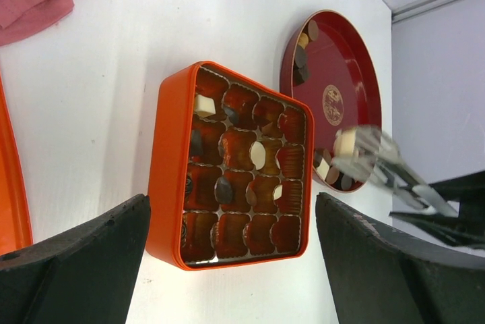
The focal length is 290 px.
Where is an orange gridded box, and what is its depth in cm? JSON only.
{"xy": [210, 234], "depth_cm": 27.3}
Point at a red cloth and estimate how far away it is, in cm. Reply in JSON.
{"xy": [9, 19], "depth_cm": 20.2}
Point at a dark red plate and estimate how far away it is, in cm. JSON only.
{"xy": [339, 91], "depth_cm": 52.4}
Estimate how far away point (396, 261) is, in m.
0.074
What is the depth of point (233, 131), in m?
0.306
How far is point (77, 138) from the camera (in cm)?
23.6
